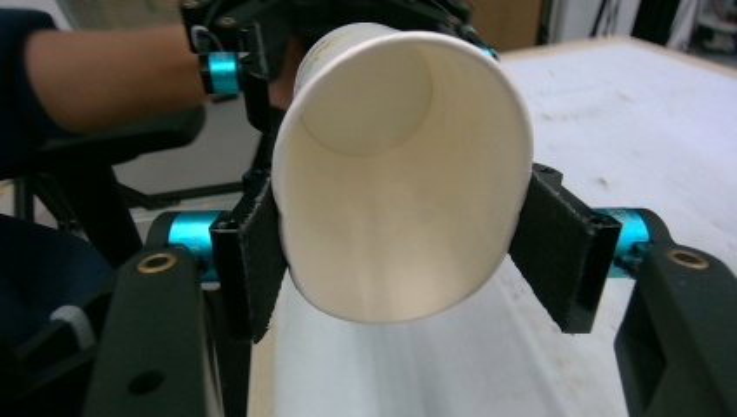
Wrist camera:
distance from camera to point (346, 200): 14 centimetres
real distance point (466, 381) to point (687, 284): 14 centimetres
excess range of point (685, 73) relative to point (494, 306): 21 centimetres
